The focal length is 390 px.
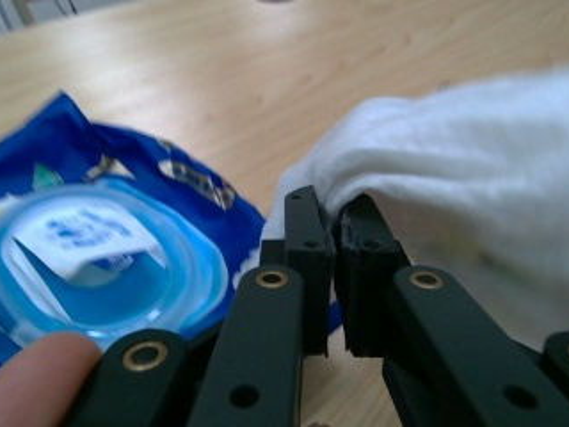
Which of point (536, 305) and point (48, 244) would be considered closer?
point (536, 305)

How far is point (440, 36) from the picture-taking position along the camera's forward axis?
358 mm

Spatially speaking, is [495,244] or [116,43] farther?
[116,43]

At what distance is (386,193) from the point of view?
0.105 m

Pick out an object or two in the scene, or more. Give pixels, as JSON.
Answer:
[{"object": "white wet wipe", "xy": [512, 185]}]

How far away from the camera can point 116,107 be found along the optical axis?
287 millimetres

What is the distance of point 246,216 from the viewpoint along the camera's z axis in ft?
0.613

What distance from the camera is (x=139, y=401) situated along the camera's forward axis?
5.2cm

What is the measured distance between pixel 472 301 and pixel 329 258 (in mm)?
29

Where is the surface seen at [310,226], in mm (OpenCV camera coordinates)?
(6, 3, 91)

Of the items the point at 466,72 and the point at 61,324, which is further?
the point at 466,72

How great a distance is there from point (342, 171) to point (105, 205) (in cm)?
13.0

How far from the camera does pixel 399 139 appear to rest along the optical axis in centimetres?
10.5

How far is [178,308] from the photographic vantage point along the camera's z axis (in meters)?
0.162

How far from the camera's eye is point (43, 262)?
0.513 feet

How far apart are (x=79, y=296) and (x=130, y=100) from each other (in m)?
0.187

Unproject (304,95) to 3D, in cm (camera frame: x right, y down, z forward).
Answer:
(1.6, -9.1, 29.5)

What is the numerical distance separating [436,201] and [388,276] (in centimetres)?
3.2
